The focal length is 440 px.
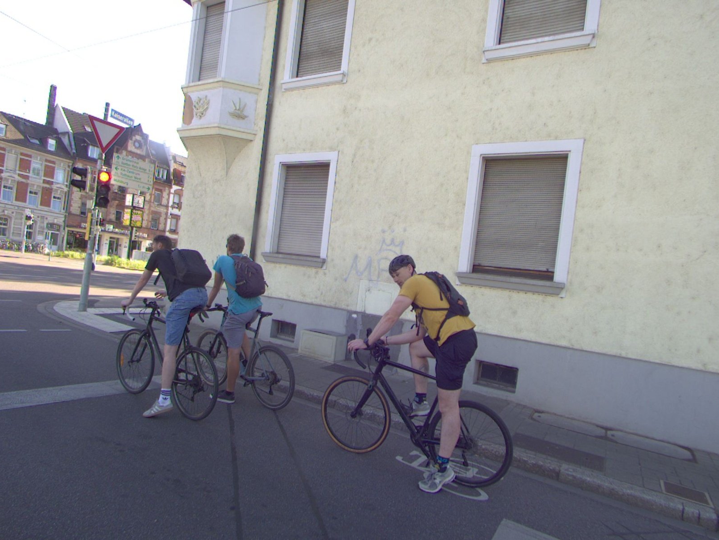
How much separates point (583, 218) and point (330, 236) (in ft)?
13.4

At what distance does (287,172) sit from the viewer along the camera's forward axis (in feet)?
29.3

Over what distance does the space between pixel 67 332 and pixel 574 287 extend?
27.1 ft

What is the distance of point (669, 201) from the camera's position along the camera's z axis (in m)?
5.64

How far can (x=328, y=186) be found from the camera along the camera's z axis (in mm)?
8212

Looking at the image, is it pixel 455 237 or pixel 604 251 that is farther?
pixel 455 237

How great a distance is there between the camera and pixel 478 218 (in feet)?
22.7

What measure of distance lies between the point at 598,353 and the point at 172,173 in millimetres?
70196

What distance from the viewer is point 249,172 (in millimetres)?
9290

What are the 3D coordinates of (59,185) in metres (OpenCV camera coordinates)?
(-36.02, -9.77, 52.95)

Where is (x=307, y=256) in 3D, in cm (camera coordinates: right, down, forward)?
(-101, -25, 854)

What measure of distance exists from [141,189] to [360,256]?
21.1 feet

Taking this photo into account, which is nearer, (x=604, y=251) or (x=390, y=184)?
(x=604, y=251)

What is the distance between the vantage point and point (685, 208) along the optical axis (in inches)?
218

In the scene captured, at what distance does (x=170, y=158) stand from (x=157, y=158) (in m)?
1.89

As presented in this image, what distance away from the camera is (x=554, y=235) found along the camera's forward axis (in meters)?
6.38

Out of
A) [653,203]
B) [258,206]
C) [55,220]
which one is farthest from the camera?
[55,220]

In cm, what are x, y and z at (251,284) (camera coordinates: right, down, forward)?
(-120, 15, 491)

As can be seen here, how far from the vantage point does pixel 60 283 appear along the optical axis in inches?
628

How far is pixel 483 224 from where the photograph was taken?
272 inches

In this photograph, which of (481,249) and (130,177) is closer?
(481,249)

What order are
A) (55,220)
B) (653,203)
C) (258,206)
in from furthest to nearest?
(55,220) → (258,206) → (653,203)

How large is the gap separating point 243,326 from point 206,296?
687 mm
